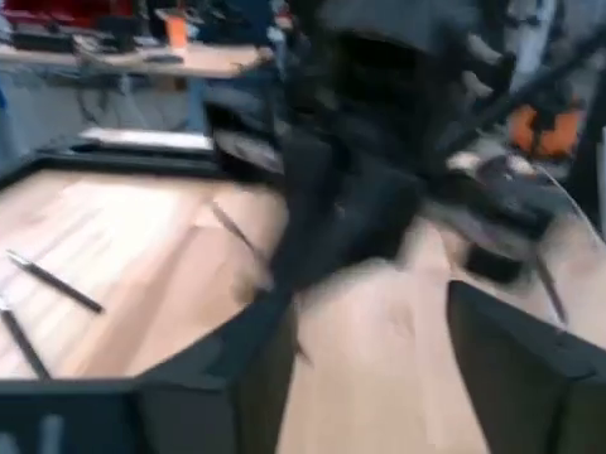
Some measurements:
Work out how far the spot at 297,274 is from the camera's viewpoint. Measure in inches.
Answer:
6.3 inches
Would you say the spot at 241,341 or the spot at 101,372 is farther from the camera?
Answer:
the spot at 101,372
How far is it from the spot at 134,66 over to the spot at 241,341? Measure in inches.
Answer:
72.6 inches
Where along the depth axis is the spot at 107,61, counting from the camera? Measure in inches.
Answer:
66.0 inches
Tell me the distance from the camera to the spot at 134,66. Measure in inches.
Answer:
65.7 inches
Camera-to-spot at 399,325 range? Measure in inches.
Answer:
12.7 inches
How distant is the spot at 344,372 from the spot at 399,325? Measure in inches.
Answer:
2.6 inches
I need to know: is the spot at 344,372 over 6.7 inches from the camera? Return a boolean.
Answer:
true
